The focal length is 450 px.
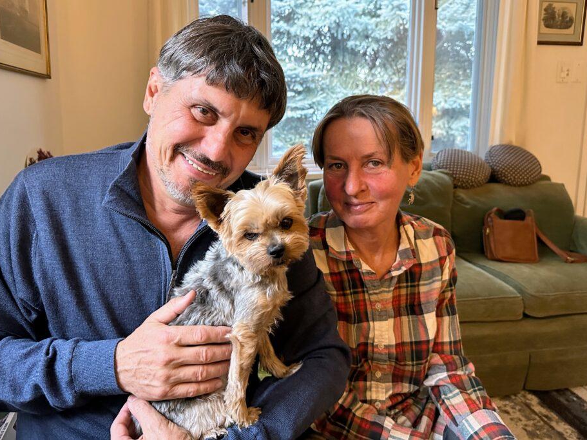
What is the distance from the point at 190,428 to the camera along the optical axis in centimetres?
101

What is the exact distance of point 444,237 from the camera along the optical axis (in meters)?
1.60

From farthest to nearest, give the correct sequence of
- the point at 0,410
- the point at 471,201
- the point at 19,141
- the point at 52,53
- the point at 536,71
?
1. the point at 536,71
2. the point at 471,201
3. the point at 52,53
4. the point at 19,141
5. the point at 0,410

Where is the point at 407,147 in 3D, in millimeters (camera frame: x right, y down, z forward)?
(369, -234, 1467)

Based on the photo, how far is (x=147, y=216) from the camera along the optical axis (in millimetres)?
1140

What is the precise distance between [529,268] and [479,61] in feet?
7.75

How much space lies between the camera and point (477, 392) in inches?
55.5

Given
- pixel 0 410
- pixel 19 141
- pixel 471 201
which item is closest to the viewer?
pixel 0 410

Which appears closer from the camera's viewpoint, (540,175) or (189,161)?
(189,161)

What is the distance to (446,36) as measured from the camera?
14.8ft

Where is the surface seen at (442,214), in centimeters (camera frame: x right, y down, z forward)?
(116, -4, 352)

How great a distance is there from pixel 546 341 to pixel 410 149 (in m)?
2.10

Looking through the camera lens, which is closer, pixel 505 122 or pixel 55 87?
pixel 55 87

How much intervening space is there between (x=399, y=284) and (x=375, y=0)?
3.63 m

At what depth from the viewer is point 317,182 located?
3291 millimetres

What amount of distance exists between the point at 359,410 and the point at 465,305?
1589 millimetres

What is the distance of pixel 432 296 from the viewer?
151 cm

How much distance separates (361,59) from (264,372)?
3838 mm

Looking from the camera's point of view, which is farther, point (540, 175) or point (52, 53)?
point (540, 175)

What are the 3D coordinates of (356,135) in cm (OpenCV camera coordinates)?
(20, -27, 142)

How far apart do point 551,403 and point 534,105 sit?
2.81 meters

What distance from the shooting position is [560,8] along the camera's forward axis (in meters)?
4.25

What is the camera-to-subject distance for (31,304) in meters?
1.06
